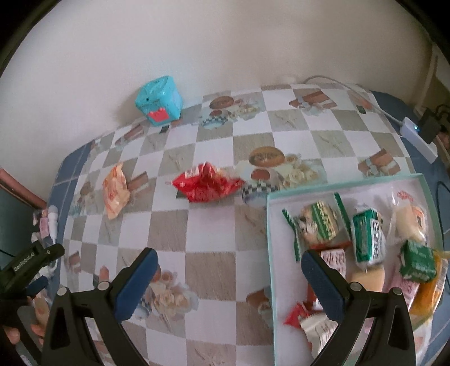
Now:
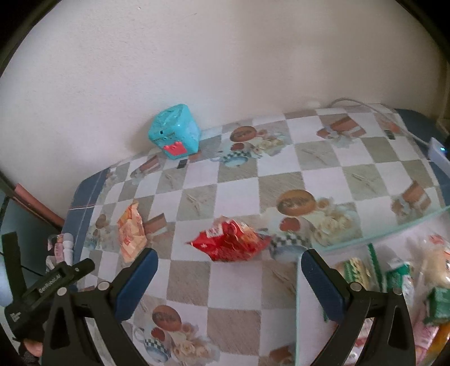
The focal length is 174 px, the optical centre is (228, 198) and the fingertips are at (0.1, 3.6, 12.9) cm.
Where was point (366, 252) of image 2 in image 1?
[333, 199]
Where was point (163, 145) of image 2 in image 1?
[148, 112]
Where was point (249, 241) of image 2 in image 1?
[222, 177]
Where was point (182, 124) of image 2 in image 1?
[166, 92]
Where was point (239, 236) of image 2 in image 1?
[213, 175]
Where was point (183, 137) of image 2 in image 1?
[167, 104]
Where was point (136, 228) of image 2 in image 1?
[120, 185]
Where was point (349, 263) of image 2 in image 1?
[316, 206]
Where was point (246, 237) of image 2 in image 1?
[220, 175]
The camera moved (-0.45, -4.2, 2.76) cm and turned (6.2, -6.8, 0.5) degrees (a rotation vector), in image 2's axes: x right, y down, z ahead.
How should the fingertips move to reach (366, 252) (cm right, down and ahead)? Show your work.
Same point in image 1: (333, 199)
Lens distortion: too large to triangulate
Depth: about 14.5 cm
Right of the camera: about 15.9 cm
Down from the camera: about 6.2 cm
Offset = (right, down, depth) - fingertips = (15.9, 6.2, 14.5) - (0.1, 3.6, 12.9) = (15.8, 2.6, 1.6) cm
Between the fingers? no
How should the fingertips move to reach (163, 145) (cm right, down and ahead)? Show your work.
Same point in image 1: (148, 112)
Lens distortion: too large to triangulate
Depth: about 30.8 cm
Right of the camera: about -12.5 cm
Down from the camera: about -10.3 cm
Offset = (right, down, depth) - fingertips = (-12.5, -10.3, 30.8) - (0.1, 3.6, 12.9) = (-12.6, -13.9, 17.9) cm
Between the fingers? no
